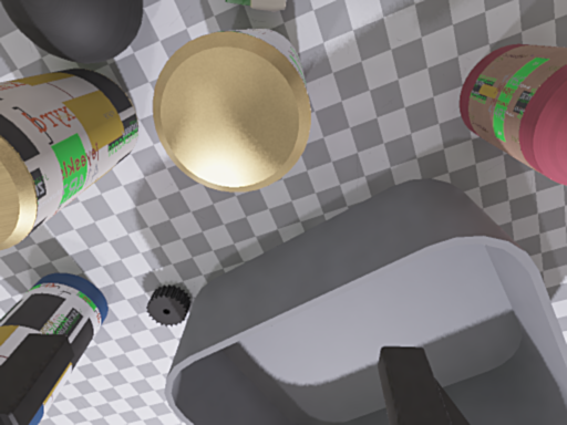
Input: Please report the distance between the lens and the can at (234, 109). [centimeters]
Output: 11.7 centimeters or so.
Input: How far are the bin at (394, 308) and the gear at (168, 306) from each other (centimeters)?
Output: ~19.4 centimeters
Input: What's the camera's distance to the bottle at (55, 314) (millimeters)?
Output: The bottle at (55, 314) sits about 278 millimeters away.
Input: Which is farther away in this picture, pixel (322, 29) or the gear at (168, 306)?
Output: The gear at (168, 306) is more distant.
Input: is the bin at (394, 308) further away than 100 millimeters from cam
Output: Yes.
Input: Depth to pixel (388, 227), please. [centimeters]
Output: Roughly 23.4 centimeters from the viewpoint.
